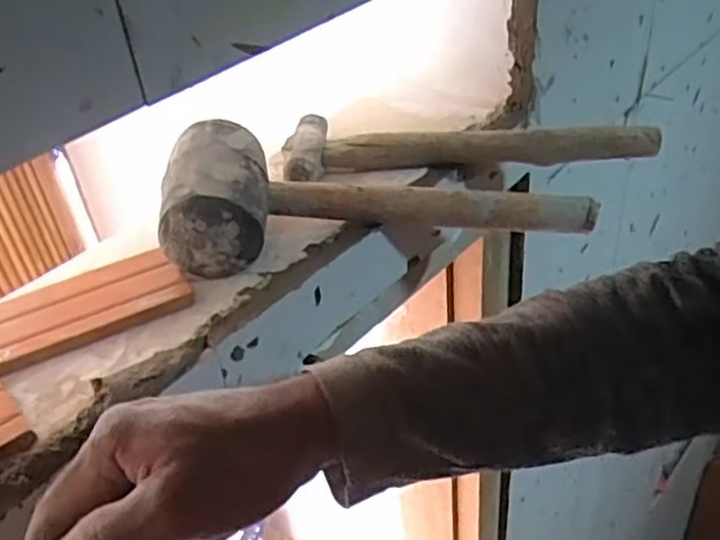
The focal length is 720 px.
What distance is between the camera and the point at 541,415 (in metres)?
0.33

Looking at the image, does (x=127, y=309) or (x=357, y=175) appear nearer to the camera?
(x=127, y=309)

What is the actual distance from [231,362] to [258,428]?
0.474 feet

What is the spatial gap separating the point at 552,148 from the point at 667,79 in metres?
0.42

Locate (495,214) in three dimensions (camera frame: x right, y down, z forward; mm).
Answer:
(95, -39, 505)

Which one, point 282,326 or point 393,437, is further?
point 282,326

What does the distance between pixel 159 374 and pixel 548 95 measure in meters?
0.42

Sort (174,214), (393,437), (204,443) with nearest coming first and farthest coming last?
(204,443)
(393,437)
(174,214)

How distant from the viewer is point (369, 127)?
64.7 centimetres

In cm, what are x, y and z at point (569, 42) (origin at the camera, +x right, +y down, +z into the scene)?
(18.6, -20.2, 64.1)

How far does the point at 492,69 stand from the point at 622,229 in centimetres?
45.1

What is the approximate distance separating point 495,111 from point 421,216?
0.566 ft

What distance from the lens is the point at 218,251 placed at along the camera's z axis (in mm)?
446

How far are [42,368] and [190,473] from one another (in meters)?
0.18

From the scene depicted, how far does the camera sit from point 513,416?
0.33 m

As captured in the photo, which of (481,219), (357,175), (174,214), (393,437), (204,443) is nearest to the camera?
(204,443)

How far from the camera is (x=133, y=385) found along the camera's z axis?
1.274 feet

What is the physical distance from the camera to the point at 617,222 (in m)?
0.97

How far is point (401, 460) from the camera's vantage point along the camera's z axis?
331mm

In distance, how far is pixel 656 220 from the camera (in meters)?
1.03

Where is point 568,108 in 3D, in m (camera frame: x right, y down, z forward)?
(0.194, -0.150, 0.673)

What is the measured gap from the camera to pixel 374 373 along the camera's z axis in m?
0.31

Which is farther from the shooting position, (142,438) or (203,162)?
(203,162)
